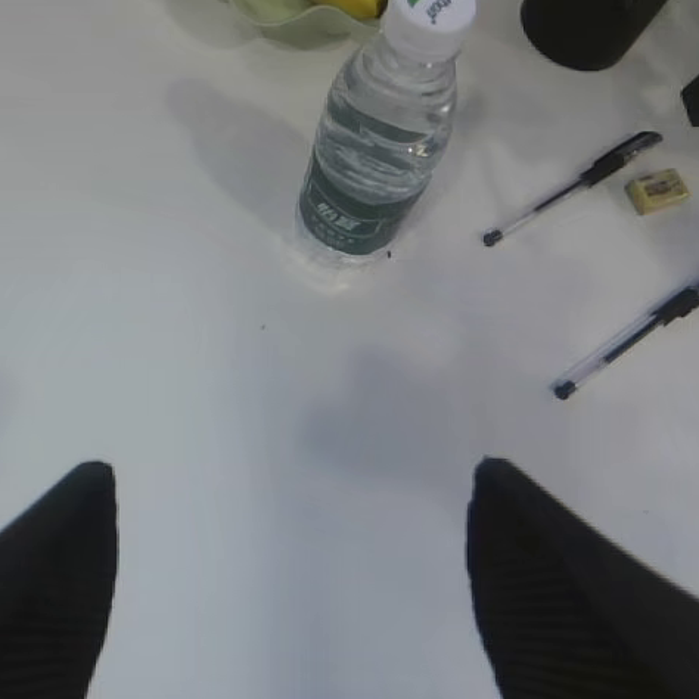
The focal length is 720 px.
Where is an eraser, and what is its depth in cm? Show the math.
Position in the image: (655, 190)
Opposite edges: (630, 200), (681, 181)
Size in the image = √((681 - 630)² + (200 - 181)²) = 54 px
Actual size ≈ 3.4 cm
Depth = focal length × actual size / size in the image = 720 × 3.4 / 54 = 45.3 cm
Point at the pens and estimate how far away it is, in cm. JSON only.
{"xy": [574, 189], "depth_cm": 45.8}
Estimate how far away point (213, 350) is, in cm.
39.2
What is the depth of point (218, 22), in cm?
46.7
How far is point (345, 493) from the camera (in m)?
0.374
